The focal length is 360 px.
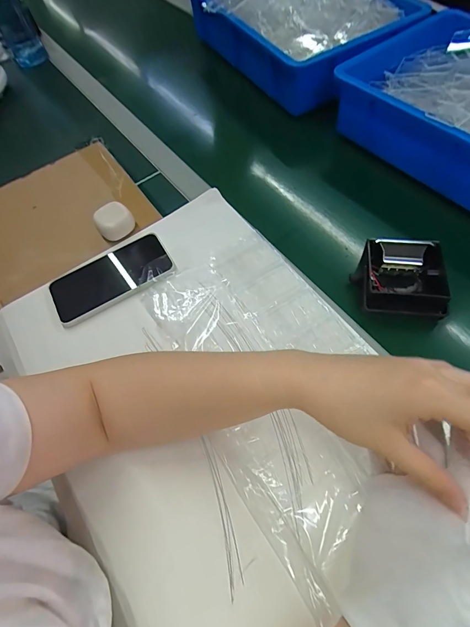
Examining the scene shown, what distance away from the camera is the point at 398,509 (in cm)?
25.9

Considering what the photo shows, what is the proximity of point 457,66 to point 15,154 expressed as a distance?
0.990 metres

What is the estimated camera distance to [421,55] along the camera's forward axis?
59.9cm

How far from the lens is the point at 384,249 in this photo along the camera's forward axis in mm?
435

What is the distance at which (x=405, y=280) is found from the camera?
453 mm

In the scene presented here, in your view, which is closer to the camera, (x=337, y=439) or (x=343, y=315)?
(x=337, y=439)

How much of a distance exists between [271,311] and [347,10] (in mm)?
559

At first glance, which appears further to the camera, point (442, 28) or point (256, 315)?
point (442, 28)

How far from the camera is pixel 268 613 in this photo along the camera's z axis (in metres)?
0.291

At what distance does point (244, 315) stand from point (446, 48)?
0.605m

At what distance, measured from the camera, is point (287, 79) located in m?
0.577

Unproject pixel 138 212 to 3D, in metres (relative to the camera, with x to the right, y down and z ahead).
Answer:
(-0.155, -0.163, 0.574)

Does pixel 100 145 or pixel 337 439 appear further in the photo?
pixel 100 145

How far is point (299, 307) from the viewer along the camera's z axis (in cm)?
42.4

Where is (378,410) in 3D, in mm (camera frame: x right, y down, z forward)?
(94, 64, 234)

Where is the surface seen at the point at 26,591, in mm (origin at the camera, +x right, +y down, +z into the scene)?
(-128, 171, 219)

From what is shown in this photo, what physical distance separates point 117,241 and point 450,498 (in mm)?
473

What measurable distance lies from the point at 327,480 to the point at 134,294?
0.996ft

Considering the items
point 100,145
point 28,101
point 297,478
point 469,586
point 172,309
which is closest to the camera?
point 469,586

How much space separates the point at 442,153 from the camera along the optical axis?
475mm

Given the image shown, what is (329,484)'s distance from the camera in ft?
1.101

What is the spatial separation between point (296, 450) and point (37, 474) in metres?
0.230

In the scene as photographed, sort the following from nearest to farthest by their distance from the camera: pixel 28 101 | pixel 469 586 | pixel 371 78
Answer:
pixel 469 586, pixel 371 78, pixel 28 101
